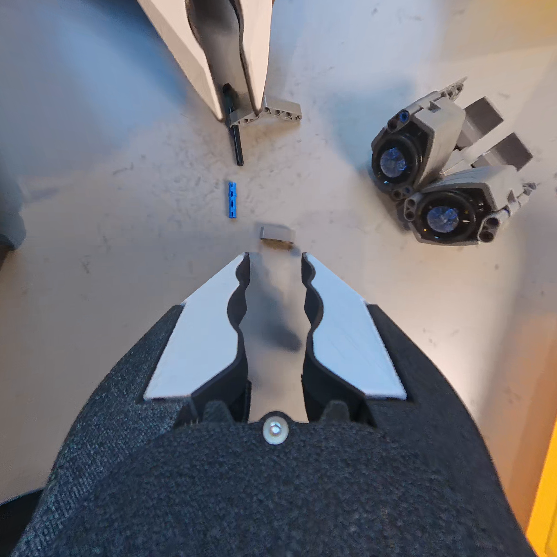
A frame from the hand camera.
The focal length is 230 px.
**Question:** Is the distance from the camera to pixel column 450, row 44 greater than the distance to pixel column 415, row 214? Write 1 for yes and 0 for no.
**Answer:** 1

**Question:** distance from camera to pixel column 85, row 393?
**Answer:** 153 mm

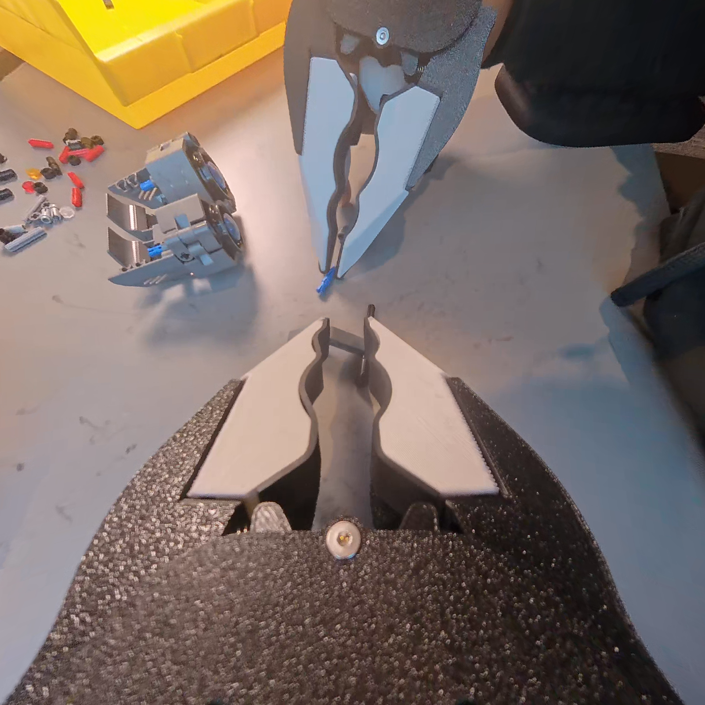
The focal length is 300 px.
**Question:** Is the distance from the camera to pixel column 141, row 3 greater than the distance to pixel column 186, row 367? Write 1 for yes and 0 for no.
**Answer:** 1

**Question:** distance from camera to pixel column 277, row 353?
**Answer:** 108 mm

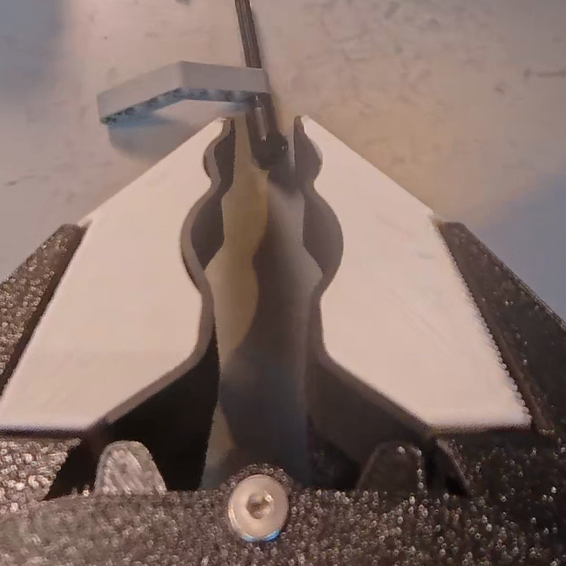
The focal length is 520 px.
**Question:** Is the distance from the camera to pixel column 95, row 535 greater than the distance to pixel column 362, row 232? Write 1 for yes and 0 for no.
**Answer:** 0

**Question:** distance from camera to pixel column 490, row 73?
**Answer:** 154 mm

